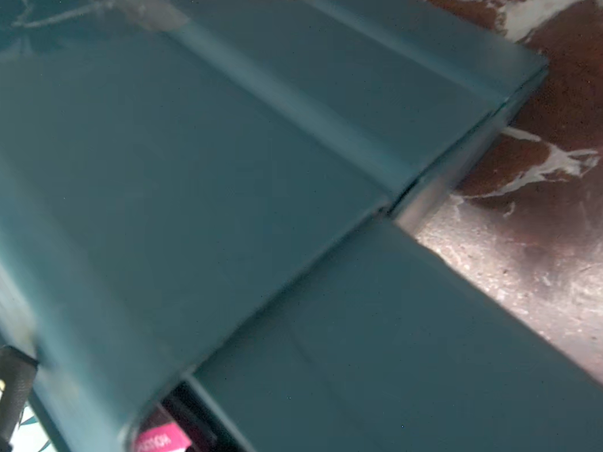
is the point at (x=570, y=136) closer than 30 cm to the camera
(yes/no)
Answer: yes
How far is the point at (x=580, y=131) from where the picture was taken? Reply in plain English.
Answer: From the viewpoint of this photo, the point at (x=580, y=131) is 21.2 cm away.
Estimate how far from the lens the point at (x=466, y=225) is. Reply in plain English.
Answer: Looking through the camera, the point at (x=466, y=225) is about 25.7 cm away.
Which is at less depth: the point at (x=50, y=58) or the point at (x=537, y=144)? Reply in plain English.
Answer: Weighing the point at (x=50, y=58) against the point at (x=537, y=144) for camera distance, the nearer is the point at (x=50, y=58).
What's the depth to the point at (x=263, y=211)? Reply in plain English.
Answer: Looking through the camera, the point at (x=263, y=211) is about 7.1 cm away.
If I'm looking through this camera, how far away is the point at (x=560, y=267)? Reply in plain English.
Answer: In this image, the depth of the point at (x=560, y=267) is roughly 23.8 cm.
